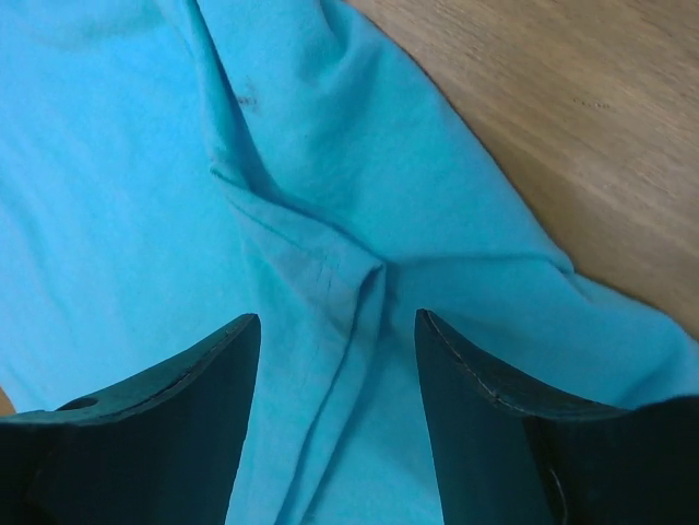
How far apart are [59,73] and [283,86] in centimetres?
12.9

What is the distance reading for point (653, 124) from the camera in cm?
12.4

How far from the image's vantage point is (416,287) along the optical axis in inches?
6.23

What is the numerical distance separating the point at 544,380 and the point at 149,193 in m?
0.183

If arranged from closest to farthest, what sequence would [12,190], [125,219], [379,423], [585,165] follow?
1. [585,165]
2. [379,423]
3. [125,219]
4. [12,190]

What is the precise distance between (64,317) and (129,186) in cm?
10.3

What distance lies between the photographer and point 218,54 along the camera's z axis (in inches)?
6.15

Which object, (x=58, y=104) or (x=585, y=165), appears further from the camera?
(x=58, y=104)

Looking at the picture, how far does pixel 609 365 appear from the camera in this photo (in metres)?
0.137

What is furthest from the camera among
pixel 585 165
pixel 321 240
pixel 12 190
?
pixel 12 190

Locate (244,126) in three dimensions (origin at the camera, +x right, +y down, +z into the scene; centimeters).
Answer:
(-4.1, -5.3, 16.3)

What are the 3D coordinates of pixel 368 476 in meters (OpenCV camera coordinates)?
(0.008, 0.096, 0.196)

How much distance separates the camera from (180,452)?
8.1 cm

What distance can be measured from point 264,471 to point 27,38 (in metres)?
0.235

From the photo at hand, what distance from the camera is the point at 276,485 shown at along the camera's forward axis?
21.2 cm

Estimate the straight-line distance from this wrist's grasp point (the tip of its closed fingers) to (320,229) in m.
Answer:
0.034

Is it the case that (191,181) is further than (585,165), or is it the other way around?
(191,181)

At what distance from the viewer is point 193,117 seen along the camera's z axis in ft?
0.584

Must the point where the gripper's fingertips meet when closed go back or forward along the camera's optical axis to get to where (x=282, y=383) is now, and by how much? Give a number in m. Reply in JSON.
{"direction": "forward", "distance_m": 0.046}

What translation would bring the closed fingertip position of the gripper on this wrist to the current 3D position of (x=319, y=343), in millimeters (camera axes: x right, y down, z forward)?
(-8, 13, 27)

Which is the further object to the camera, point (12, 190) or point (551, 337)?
point (12, 190)

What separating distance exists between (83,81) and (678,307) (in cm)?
25.3

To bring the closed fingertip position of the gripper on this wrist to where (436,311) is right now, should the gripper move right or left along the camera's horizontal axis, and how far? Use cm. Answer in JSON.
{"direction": "right", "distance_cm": 3.6}

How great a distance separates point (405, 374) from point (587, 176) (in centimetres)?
9.7

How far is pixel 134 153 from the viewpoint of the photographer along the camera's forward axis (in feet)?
0.641

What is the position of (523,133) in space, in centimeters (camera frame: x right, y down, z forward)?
(5.5, -4.2, 13.6)

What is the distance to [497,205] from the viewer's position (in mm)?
137
